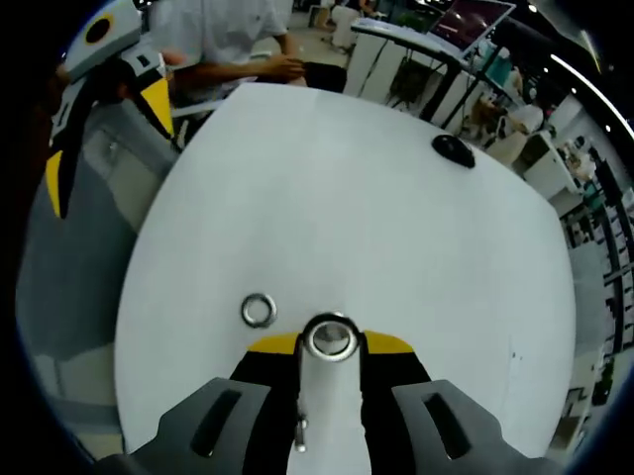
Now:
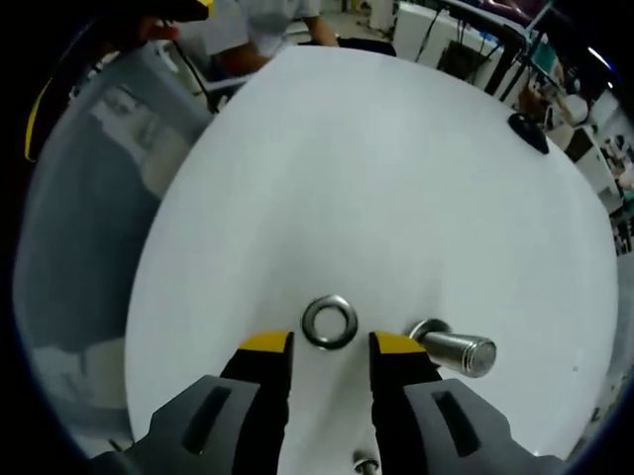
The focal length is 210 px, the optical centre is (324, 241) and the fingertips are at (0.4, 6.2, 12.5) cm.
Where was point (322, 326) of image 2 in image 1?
[252, 312]
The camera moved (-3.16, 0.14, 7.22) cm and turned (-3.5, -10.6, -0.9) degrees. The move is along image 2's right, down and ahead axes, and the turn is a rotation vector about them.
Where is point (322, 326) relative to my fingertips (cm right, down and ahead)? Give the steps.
Match in image 1: (252, 312)
Lens distortion: too large to triangulate
Estimated depth ≈ 12.8 cm
Right of the camera ≈ -0.1 cm
Down from the camera ≈ 5.5 cm
From the fingertips = (right, down, depth) - fingertips = (-0.1, 5.5, 12.8) - (0.4, 6.2, 12.5) = (-0.5, -0.7, 0.3) cm
Is that point where the fingertips would close? yes
